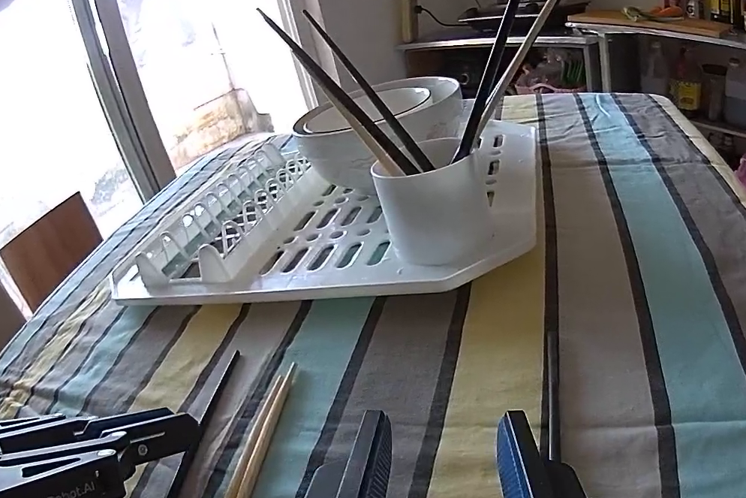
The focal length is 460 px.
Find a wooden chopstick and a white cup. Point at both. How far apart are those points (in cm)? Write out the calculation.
Wooden chopstick: at (420, 159), depth: about 29.6 cm
White cup: at (437, 213), depth: about 26.5 cm
Offset across the image: about 4.5 cm
Depth offset = 29.6 - 26.5 = 3.1 cm
Total distance = sqrt(offset across the image^2 + depth offset^2) = sqrt(4.5^2 + 3.1^2) = 5.5 cm
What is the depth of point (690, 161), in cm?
36.6
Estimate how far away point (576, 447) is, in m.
0.185
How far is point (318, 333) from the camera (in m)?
0.273
